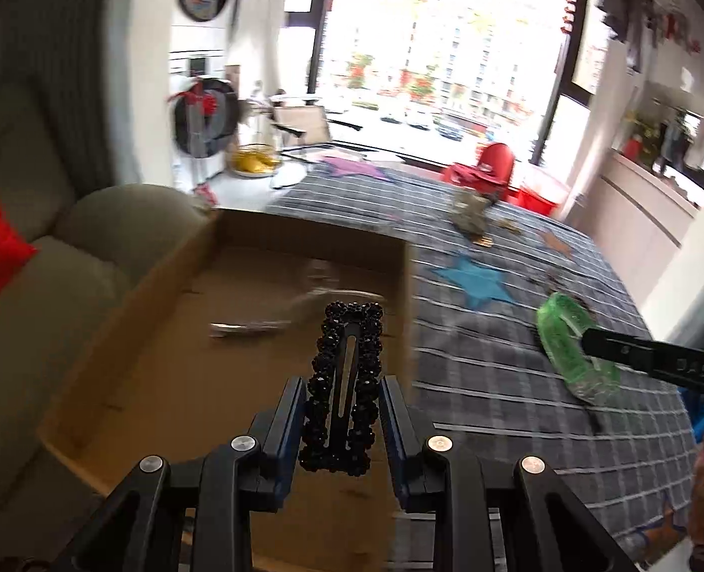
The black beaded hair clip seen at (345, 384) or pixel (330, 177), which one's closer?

the black beaded hair clip seen at (345, 384)

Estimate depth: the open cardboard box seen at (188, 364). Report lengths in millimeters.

241 millimeters

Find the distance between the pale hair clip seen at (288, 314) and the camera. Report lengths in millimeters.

290 millimeters

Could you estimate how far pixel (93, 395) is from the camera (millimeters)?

173 millimeters

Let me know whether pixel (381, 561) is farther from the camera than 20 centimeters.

no

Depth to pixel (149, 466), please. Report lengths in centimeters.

5.7 centimeters

